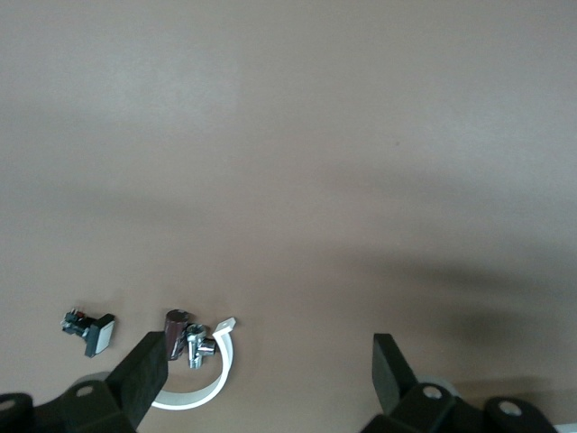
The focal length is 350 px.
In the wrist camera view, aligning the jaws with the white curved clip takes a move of 167 mm left and 223 mm down.
